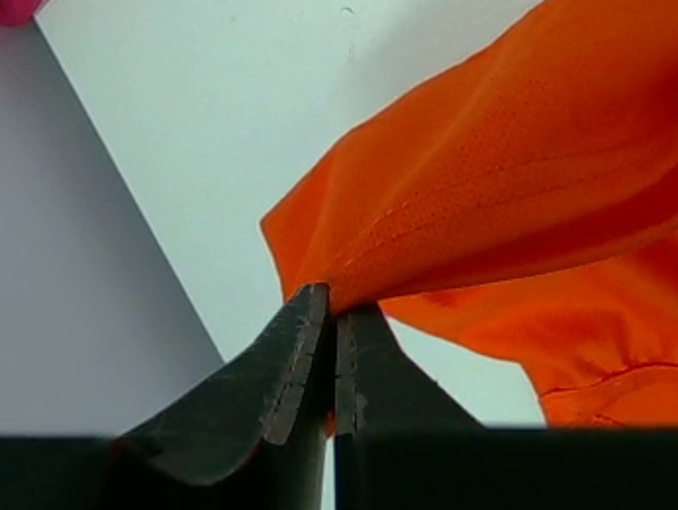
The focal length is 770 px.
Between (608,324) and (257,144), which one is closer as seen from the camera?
(608,324)

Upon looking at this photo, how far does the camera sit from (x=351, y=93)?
31.0 cm

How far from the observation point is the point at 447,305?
299 mm

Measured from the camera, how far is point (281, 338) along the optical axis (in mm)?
114

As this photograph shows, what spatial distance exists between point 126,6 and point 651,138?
10.91 inches

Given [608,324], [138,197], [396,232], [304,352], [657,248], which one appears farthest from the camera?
[138,197]

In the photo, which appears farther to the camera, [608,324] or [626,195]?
[608,324]

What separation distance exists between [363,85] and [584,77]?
150mm

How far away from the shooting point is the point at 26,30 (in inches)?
17.08

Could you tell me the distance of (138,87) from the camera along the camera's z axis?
1.278 feet

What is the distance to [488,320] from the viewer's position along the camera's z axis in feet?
0.964

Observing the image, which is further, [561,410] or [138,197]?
[138,197]

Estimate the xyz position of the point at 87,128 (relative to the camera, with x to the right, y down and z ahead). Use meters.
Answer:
(-0.146, -0.074, 0.445)

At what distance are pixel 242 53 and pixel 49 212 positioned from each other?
0.540 feet

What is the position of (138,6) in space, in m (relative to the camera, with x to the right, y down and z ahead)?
(-0.096, -0.118, 0.362)

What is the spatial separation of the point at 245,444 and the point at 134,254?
396 mm

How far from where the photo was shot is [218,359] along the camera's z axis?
472mm

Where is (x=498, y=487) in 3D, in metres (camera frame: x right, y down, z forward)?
(0.007, 0.011, 0.036)

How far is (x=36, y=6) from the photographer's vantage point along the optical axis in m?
0.400

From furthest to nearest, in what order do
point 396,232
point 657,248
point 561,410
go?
point 561,410, point 657,248, point 396,232

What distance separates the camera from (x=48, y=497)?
3.8 centimetres

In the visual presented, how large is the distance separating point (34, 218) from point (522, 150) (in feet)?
1.107

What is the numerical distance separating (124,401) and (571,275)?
0.909 ft
